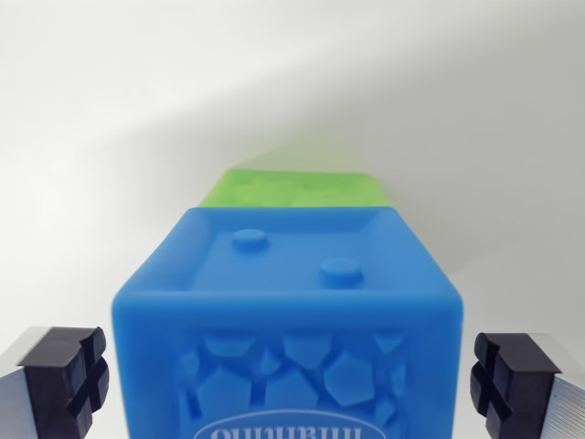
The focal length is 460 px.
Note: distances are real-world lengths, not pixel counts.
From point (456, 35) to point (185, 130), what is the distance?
96 mm

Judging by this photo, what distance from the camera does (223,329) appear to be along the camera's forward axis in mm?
72

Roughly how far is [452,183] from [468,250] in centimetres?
2.7

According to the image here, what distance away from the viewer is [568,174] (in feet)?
0.543

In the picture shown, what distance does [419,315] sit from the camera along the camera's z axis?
7.1 centimetres

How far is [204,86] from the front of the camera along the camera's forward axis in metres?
0.157

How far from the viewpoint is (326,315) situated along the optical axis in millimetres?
71

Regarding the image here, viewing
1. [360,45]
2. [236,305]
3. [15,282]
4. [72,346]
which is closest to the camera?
[236,305]

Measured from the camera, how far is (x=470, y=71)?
155mm

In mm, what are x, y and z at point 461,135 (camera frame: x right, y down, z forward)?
(56, -30, 161)

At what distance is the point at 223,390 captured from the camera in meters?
0.075

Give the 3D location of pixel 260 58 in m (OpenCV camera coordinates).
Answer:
(-0.013, -0.054, 0.154)

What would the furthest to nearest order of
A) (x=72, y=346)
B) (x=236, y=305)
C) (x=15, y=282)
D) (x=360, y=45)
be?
(x=15, y=282), (x=360, y=45), (x=72, y=346), (x=236, y=305)

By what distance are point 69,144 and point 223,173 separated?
0.177 ft

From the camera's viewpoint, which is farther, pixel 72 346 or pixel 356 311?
pixel 72 346

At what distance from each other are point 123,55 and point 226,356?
120 mm

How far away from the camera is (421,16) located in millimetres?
150

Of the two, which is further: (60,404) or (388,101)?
(388,101)

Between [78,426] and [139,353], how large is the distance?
0.116 ft

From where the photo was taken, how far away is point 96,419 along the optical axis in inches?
7.80

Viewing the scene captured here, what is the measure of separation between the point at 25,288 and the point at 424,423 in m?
0.163

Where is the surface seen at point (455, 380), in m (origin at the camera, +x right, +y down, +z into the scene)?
(0.025, 0.026, 0.075)
